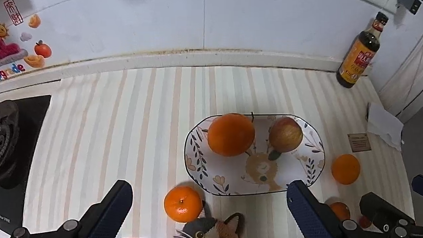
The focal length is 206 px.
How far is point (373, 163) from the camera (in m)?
0.38
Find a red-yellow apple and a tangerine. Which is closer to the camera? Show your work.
Red-yellow apple: pixel (286, 135), depth ≈ 34.6 cm
Tangerine: pixel (182, 205), depth ≈ 30.3 cm
Comparison: 30.3 < 34.6
Closer to the camera: tangerine
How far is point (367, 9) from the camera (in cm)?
33.3
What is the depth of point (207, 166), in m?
0.38
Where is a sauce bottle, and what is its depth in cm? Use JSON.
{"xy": [359, 53], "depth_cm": 39.5}
